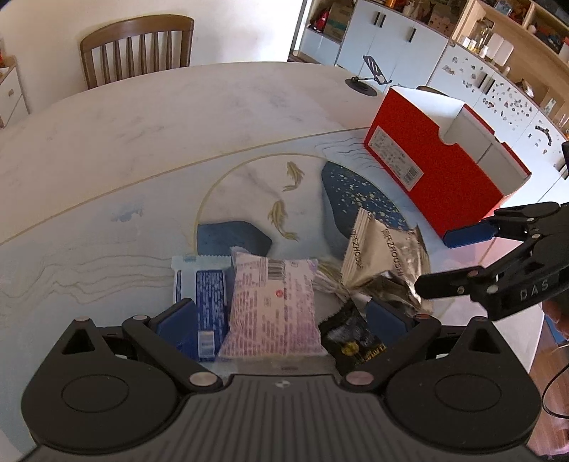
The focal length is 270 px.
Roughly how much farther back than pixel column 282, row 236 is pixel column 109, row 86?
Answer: Roughly 102 millimetres.
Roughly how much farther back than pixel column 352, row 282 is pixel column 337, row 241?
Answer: Roughly 48 millimetres.
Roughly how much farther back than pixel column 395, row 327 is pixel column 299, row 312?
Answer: Roughly 69 millimetres.
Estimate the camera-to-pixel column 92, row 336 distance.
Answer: Roughly 68 millimetres.
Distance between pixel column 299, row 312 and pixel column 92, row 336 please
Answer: Roughly 129 millimetres.
